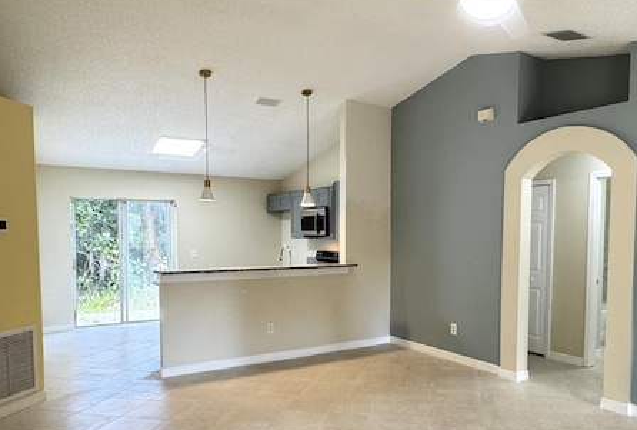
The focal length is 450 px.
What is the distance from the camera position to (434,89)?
5.11 m

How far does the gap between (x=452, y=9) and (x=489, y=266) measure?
2486 millimetres

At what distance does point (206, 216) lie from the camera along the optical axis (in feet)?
25.3

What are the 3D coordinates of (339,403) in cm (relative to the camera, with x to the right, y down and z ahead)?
(19, 161, 375)

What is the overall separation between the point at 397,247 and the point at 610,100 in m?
2.81

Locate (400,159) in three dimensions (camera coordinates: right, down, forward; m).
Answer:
(1.05, -0.70, 5.58)

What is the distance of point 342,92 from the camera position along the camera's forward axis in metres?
5.12

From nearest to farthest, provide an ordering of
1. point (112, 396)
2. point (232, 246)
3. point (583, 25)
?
1. point (583, 25)
2. point (112, 396)
3. point (232, 246)

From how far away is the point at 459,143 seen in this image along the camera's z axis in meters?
4.84

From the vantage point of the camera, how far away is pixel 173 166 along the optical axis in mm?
7135

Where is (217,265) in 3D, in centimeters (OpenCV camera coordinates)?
(-170, 87, 790)

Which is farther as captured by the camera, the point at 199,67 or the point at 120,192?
the point at 120,192

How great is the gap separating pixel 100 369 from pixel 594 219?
5.53 m

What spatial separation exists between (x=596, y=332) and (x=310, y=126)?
4232 millimetres

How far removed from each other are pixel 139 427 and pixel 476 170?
3.85 meters

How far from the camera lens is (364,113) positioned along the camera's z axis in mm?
5538

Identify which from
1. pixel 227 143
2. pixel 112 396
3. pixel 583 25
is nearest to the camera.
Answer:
pixel 583 25

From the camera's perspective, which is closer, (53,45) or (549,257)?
(53,45)

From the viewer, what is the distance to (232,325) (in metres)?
4.86

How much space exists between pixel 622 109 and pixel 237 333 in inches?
166

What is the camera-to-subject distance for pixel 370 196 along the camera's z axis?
5.57 meters

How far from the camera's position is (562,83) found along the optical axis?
4.34 m
